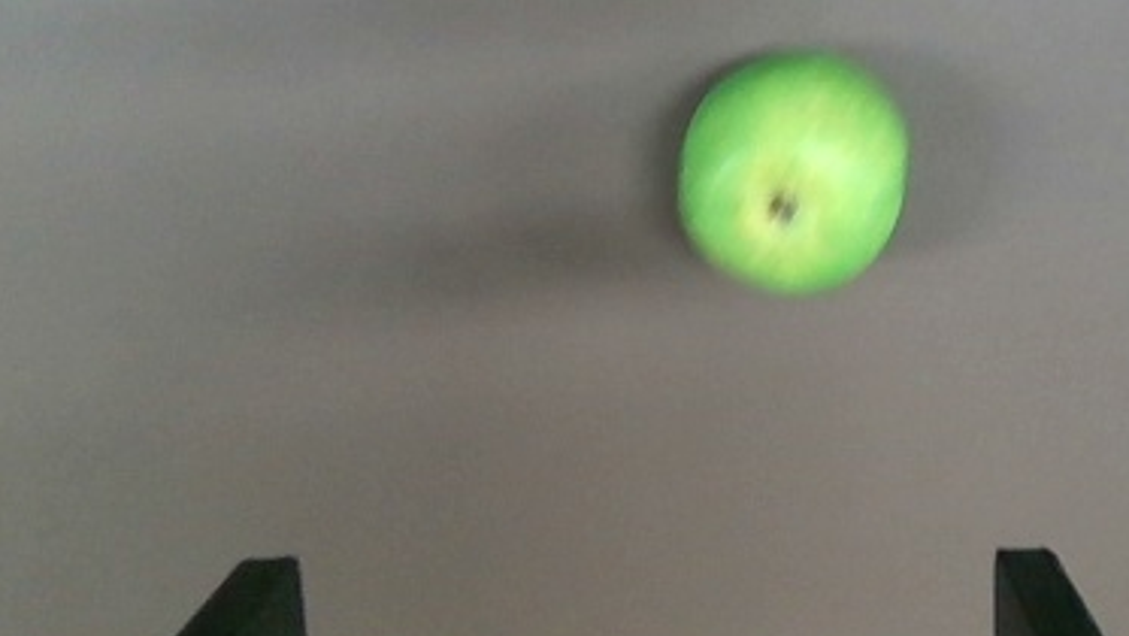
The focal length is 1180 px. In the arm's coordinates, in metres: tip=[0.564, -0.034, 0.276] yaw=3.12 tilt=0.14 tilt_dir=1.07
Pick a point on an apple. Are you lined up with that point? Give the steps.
Apple: at (797, 140)
Where the gripper would land: (730, 170)
Error right in the image ≈ 0.022 m
Error up in the image ≈ 0.009 m
Image right, in the arm's axes = (cos(yaw), sin(yaw)) = (cos(3.12), sin(3.12)) = (-1.000, 0.022)
Image up, in the arm's axes = (-sin(yaw), cos(yaw)) = (-0.022, -1.000)
Move = error right · image right + error up · image up = 0.022 · (-1.000, 0.022) + 0.009 · (-0.022, -1.000) = (-0.022, -0.009) m
Goal = tip + move = (0.564, -0.034) + (-0.022, -0.009) = (0.542, -0.043) m
Distance to move = √((-0.022)² + (-0.009)²) = 0.024 m
Lined up (within 0.02 m)? 0.024 ≥ 0.02, so no
